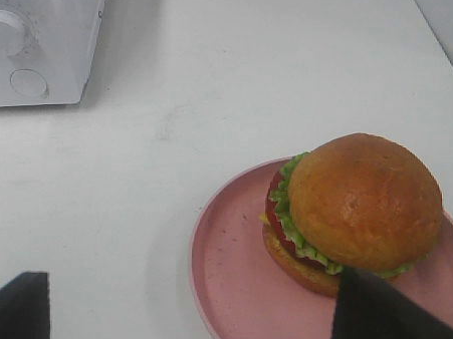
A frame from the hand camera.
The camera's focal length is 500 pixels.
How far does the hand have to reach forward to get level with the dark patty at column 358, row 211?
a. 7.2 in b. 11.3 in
a. 7.2 in
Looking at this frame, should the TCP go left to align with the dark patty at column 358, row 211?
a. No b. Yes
a. No
